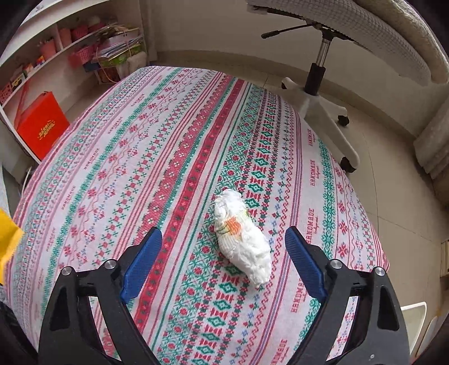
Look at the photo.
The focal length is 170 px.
the crumpled white tissue wad measured width = 0.039 m
the crumpled white tissue wad camera distance = 0.136 m
the cloth camera distance = 0.206 m
depth of the white office chair = 0.485 m
